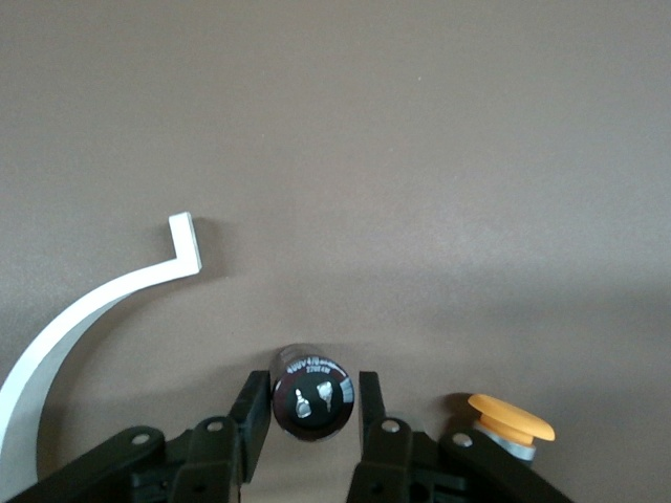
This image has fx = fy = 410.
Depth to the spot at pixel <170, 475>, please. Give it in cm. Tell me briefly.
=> I'd say 10.5 cm.
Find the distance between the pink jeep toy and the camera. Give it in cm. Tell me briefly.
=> I don't see the pink jeep toy anywhere in the frame.
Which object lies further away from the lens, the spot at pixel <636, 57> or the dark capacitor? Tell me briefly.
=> The spot at pixel <636, 57>, I'd say.
